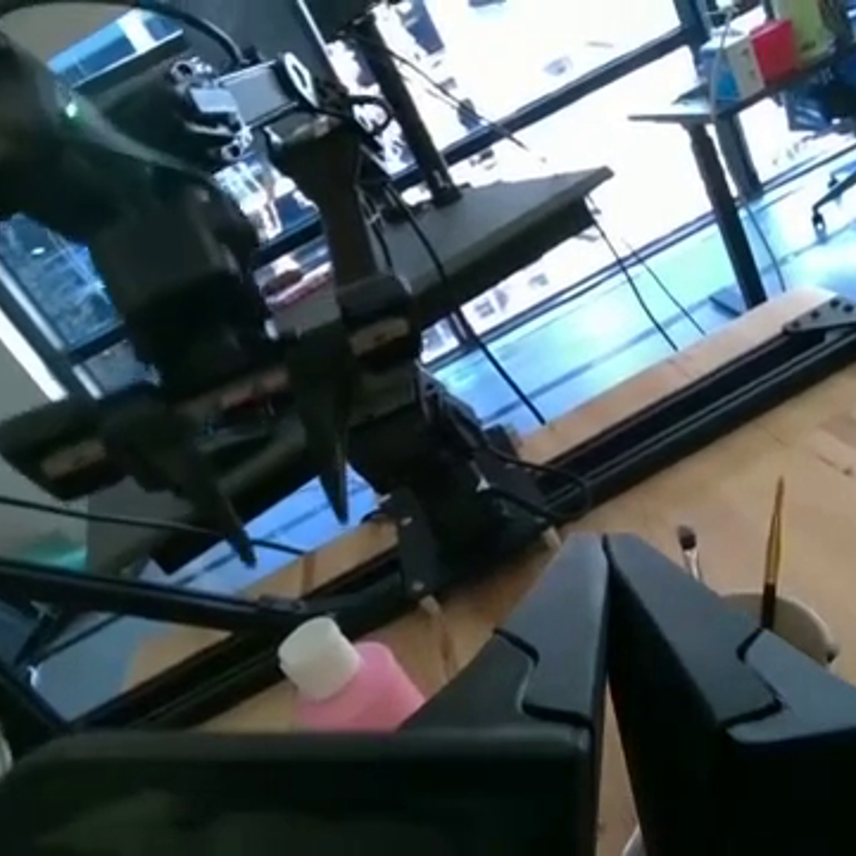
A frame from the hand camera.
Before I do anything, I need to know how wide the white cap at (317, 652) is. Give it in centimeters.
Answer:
Approx. 2.7 cm
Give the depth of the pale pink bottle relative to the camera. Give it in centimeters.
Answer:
Approx. 31.7 cm
